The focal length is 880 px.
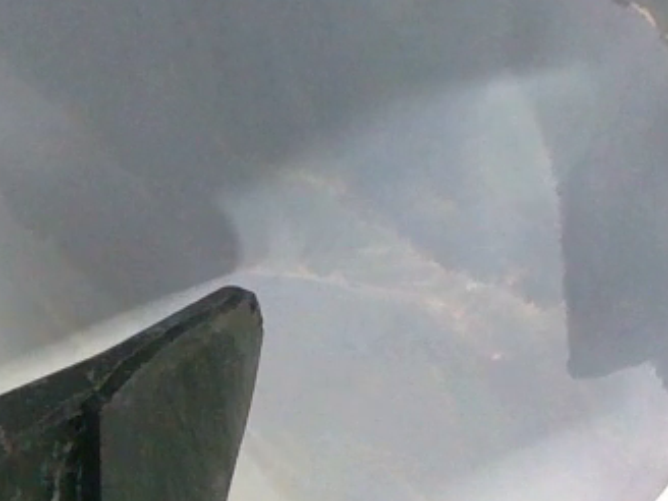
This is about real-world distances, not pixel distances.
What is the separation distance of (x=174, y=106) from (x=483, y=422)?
11.8 cm

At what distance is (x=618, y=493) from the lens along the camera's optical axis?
0.269m

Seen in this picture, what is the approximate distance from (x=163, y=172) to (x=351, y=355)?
6.1 cm

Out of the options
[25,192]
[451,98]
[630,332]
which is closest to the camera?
[25,192]

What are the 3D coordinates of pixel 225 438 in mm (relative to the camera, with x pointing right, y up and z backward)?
(-15, -28, -138)

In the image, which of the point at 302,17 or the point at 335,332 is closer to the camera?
the point at 302,17

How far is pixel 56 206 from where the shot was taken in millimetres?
150

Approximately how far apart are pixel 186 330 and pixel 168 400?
1.2 cm

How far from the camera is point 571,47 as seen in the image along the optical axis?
0.179 metres

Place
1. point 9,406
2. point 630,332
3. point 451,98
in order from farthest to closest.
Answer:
1. point 630,332
2. point 451,98
3. point 9,406

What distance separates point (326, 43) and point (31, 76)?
0.047m

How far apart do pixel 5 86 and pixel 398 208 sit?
0.075 metres

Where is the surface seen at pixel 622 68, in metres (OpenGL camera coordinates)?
(0.065, 0.041, -0.189)

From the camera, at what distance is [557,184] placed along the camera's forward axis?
7.72 inches

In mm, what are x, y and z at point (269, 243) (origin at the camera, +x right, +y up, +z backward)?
(-11, 2, -170)

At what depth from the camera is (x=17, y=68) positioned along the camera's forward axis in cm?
13.7

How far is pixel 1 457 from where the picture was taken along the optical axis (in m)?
0.085

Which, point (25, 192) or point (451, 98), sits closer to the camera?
point (25, 192)

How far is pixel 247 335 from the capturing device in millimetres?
150

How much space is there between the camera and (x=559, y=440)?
0.792ft

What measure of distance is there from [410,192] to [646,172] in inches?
2.68

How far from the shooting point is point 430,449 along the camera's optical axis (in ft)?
0.715

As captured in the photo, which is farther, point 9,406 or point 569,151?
point 569,151
